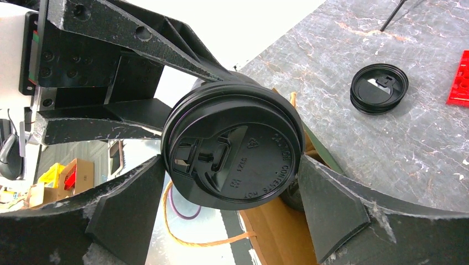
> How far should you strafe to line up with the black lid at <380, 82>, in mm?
Around 283 millimeters to the right.
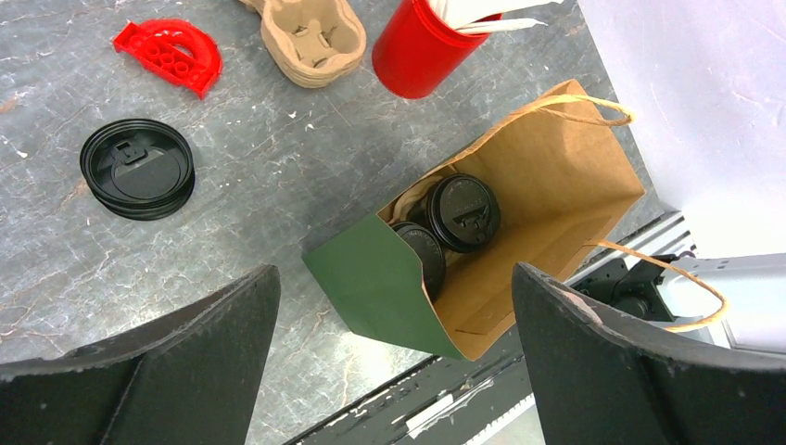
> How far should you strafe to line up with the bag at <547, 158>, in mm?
Around 142 millimeters to the right.
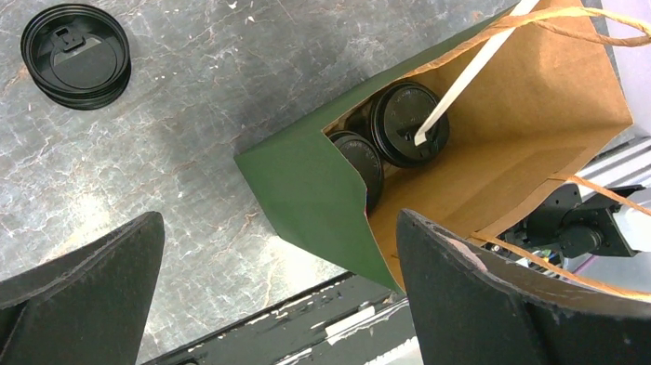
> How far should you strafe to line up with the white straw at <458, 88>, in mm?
Around 146 millimeters to the right.
